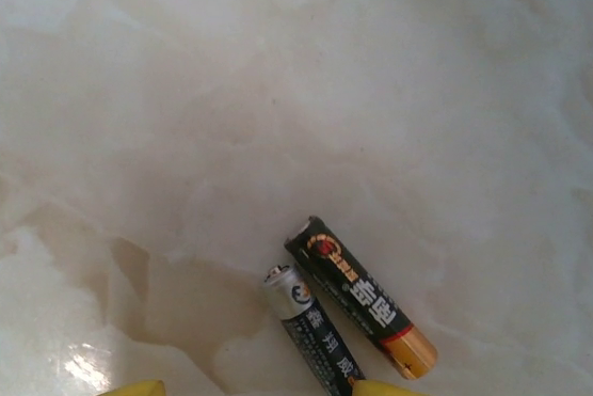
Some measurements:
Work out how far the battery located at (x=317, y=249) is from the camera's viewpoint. 91 millimetres.
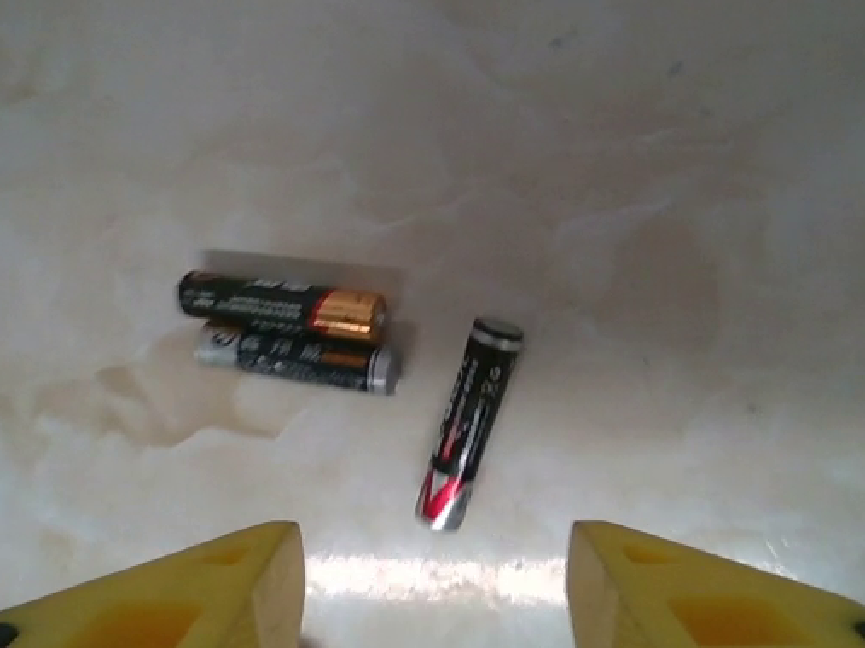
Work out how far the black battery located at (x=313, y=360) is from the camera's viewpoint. 134 millimetres.
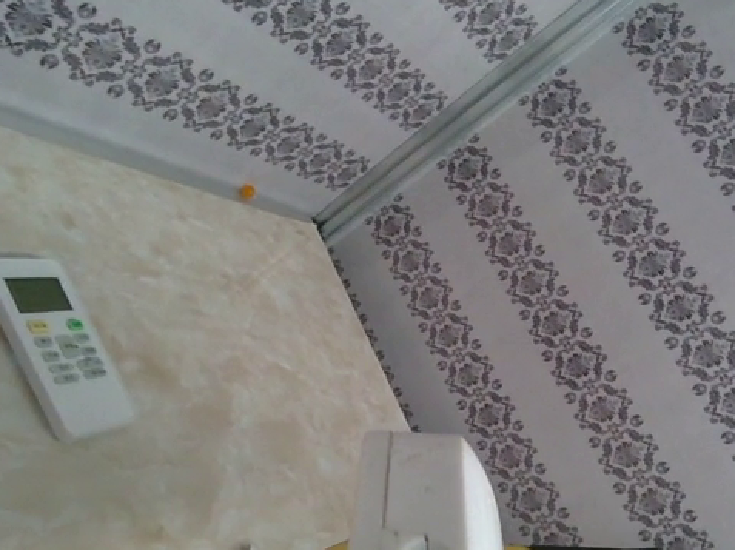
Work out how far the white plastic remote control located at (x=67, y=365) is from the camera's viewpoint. 393 millimetres.
